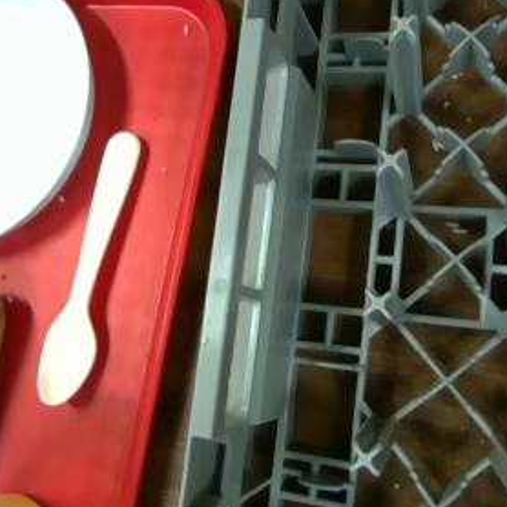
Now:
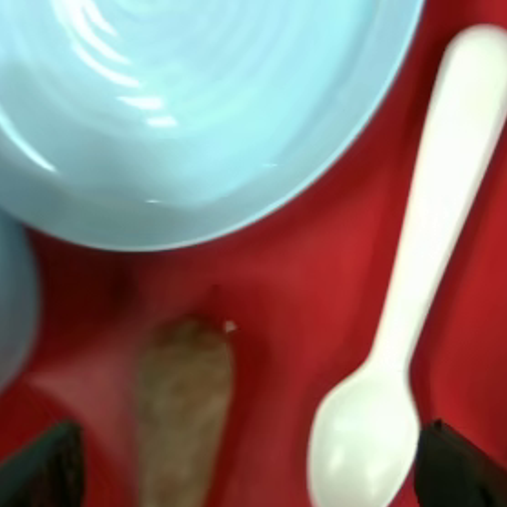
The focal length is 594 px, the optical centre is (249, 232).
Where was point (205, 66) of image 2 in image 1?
[5, 159]
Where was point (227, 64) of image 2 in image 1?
[15, 157]
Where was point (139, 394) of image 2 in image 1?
out of view
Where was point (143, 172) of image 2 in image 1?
out of view
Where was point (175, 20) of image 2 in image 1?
out of view
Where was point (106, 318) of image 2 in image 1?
out of view
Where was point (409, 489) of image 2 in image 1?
[94, 382]
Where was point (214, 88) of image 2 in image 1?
[8, 169]
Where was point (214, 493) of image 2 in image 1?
out of view
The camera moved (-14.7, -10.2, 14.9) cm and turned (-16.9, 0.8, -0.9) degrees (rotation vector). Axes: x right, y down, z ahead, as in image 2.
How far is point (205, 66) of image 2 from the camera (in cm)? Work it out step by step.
Match in image 1: (5, 159)
Lens distortion: small
With the camera's turn undone = (5, 159) rotated by (16.9, -0.8, 0.9) degrees = (-24, -37)
Shift in x = -24 - 205 = -229 px
Pixels from centre = -24 - 249 = -273 px
Depth = (focal length · move right - pixels from centre · move ahead) / shift = (594 · (-14.7) - (-273) · 14.9) / (-229) = (-8731.8 - (-4067.7)) / (-229) = -4664.1 / (-229) = 20.4 cm
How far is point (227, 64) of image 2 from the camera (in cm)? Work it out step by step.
Match in image 1: (15, 157)
Lens distortion: small
With the camera's turn undone = (15, 157) rotated by (16.9, -0.8, 0.9) degrees = (-13, -39)
Shift in x = -13 - 227 = -240 px
Pixels from centre = -13 - 249 = -262 px
Depth = (focal length · move right - pixels from centre · move ahead) / shift = (594 · (-14.7) - (-262) · 14.9) / (-240) = (-8731.8 - (-3903.8)) / (-240) = -4828 / (-240) = 20.1 cm
